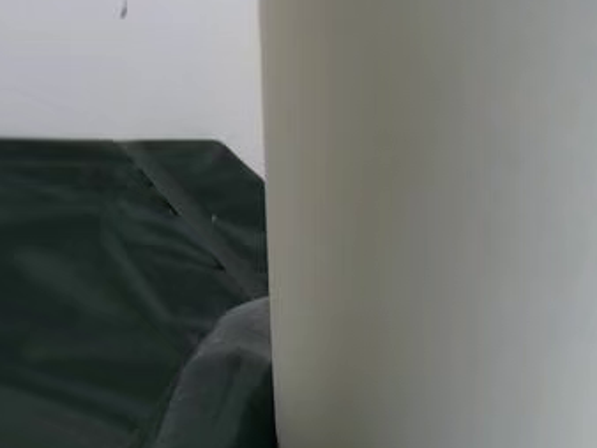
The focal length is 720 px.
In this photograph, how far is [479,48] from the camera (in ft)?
0.168

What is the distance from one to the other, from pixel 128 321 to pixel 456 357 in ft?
1.558

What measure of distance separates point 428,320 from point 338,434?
0.51 inches

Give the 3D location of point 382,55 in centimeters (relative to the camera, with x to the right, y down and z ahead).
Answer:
(0.6, -1.3, 5.4)

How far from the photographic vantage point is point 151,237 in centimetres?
60.9

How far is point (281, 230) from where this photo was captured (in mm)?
57

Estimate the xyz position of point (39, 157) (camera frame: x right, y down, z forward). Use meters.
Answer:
(-0.203, -0.051, 0.585)

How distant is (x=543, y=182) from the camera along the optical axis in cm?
5.3

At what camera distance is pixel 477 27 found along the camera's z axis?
51mm

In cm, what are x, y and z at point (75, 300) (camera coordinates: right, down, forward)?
(-15.3, 5.4, 50.3)

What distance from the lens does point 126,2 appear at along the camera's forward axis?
0.559 meters

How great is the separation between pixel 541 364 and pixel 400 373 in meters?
0.011

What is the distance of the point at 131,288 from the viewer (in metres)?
0.538

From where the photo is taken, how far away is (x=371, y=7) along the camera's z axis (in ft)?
0.175

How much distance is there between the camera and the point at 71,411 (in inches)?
16.25
